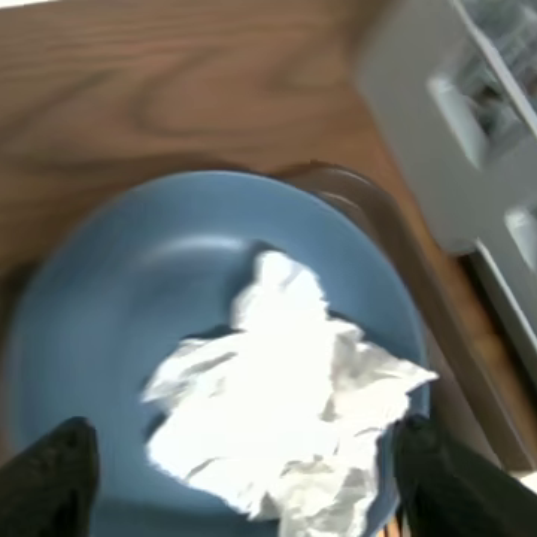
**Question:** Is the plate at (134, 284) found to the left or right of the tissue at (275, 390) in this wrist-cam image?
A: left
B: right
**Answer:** A

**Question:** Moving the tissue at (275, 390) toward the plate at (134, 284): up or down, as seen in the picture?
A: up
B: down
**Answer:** A

